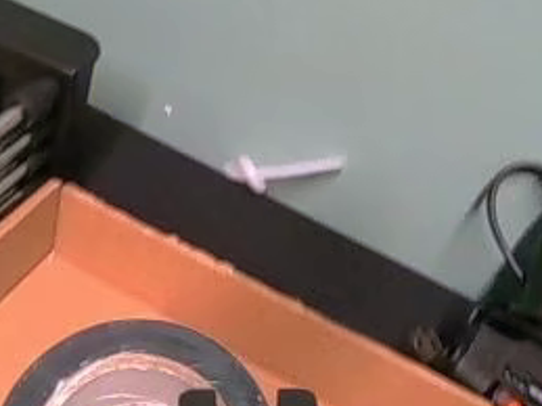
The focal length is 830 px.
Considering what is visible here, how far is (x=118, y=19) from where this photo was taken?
1.402 feet

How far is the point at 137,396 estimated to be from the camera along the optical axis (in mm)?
187

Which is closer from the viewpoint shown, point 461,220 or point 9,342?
point 9,342

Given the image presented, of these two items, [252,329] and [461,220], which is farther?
[461,220]

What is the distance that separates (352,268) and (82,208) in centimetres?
13.9

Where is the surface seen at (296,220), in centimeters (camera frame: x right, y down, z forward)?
(1.2, 0.9, 42.4)

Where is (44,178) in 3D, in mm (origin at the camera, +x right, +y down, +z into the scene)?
(-97, -10, 346)

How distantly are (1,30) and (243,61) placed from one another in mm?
125

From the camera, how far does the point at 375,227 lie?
1.396ft

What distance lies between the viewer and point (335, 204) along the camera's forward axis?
0.427 m

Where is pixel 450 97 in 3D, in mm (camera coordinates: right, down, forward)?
(80, -47, 372)

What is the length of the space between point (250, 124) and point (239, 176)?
2.9 centimetres

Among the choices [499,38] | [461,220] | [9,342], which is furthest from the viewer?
[461,220]

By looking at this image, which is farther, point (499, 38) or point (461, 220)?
point (461, 220)

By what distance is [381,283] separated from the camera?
404mm

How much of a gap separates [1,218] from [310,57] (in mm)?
161

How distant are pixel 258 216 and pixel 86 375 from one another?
0.239 metres

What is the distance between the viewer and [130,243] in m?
0.339

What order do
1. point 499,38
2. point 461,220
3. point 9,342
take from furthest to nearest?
point 461,220 > point 499,38 > point 9,342

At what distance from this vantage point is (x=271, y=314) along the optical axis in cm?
32.8

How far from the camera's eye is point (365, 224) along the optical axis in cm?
42.7

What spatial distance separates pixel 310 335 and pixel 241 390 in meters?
0.142

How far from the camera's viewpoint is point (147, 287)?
34.8 centimetres
